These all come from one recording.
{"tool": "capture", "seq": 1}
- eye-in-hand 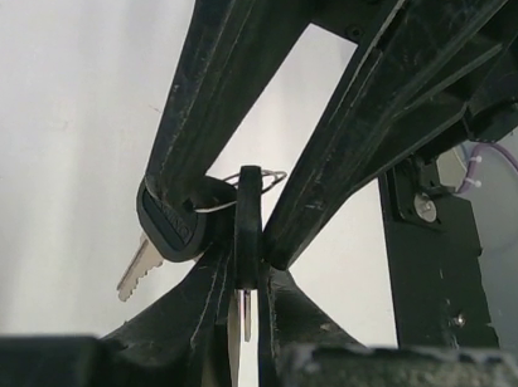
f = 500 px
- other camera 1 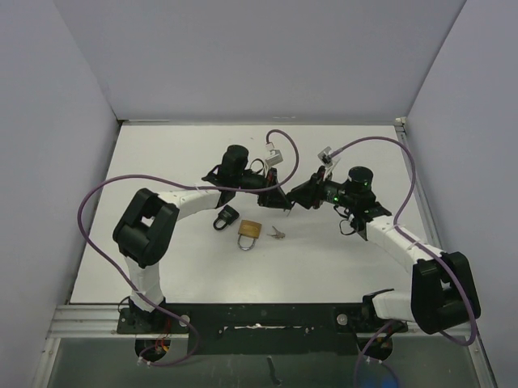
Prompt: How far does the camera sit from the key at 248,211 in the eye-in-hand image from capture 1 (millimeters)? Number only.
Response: 123

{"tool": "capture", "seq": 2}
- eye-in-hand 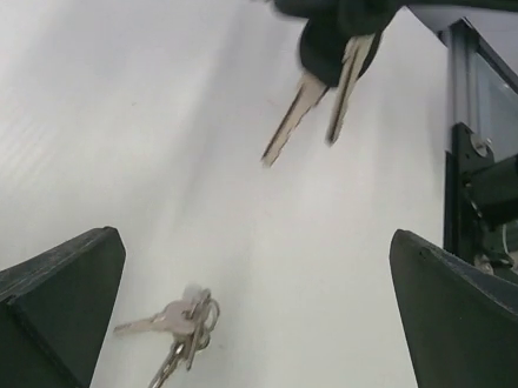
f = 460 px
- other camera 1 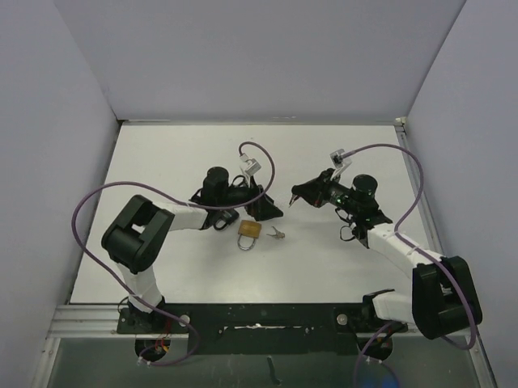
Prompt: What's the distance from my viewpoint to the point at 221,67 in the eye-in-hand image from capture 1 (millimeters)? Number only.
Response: 98

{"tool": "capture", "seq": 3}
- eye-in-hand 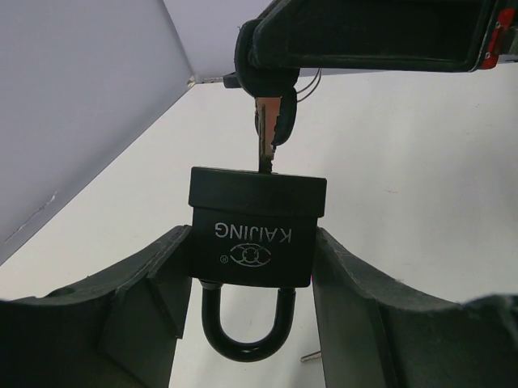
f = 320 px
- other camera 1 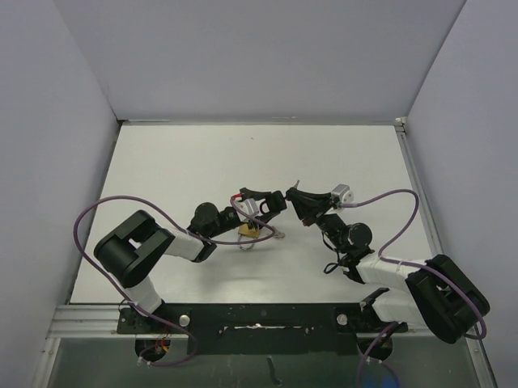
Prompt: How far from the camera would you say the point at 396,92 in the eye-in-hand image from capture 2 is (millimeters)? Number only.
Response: 476

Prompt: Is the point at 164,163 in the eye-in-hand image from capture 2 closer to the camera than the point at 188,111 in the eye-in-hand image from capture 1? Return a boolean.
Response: false

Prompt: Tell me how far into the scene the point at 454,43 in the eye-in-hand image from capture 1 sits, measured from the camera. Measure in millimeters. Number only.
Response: 89

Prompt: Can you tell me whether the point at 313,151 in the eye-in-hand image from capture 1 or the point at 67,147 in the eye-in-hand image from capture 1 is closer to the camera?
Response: point at 313,151 in the eye-in-hand image from capture 1

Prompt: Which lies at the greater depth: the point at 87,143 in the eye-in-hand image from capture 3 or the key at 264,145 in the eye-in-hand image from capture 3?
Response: point at 87,143 in the eye-in-hand image from capture 3

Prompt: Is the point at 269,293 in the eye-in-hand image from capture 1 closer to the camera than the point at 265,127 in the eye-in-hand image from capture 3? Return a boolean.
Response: true

